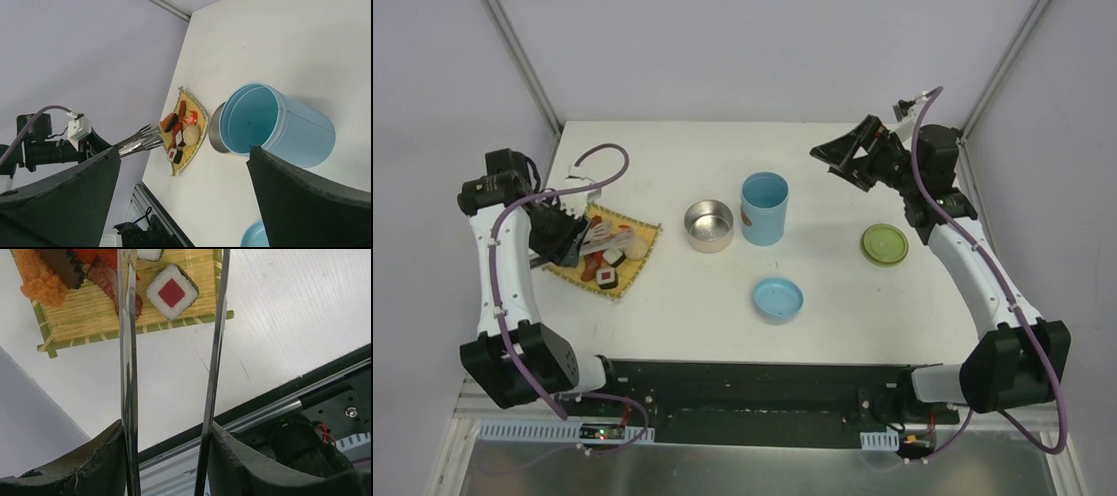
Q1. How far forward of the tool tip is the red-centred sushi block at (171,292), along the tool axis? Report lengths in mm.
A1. approximately 158 millimeters

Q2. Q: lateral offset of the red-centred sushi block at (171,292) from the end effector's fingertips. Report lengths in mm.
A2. right: 3 millimeters

